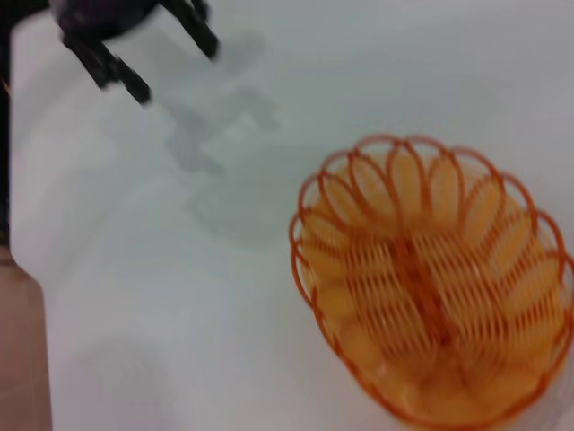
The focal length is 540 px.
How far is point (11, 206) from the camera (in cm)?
46.5
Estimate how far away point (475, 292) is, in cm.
30.8
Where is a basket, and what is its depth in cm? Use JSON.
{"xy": [433, 271], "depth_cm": 32.3}
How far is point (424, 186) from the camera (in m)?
0.349
